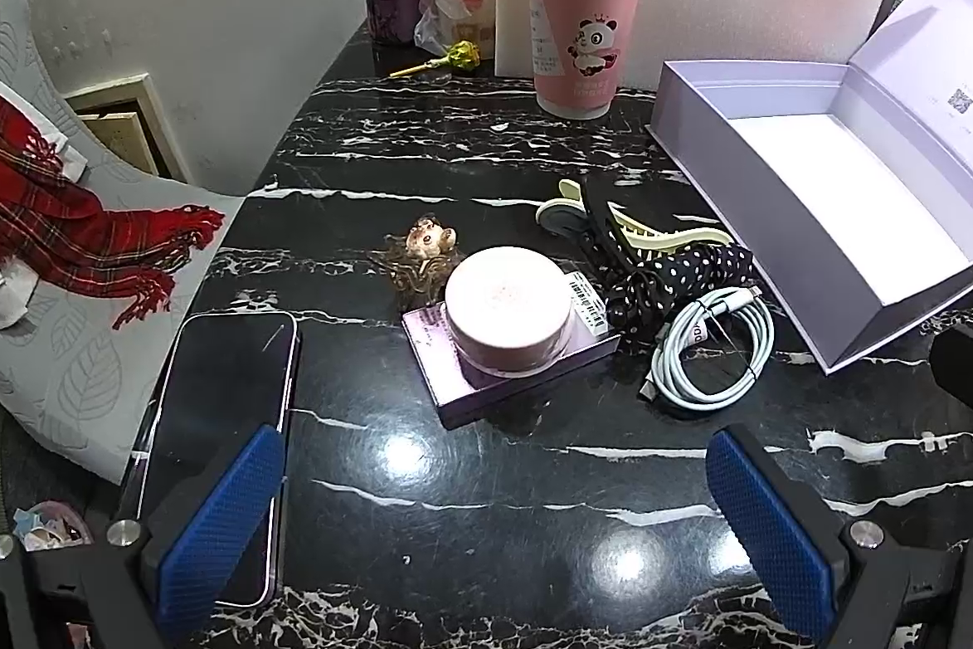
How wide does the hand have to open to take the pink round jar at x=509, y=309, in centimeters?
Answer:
around 4.9 cm
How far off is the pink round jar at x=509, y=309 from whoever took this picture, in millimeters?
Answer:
around 195 mm
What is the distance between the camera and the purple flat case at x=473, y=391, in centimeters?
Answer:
around 20.8 cm
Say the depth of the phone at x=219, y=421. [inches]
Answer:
around 8.0 in
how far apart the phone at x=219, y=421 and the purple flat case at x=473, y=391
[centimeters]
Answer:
around 11.9 cm
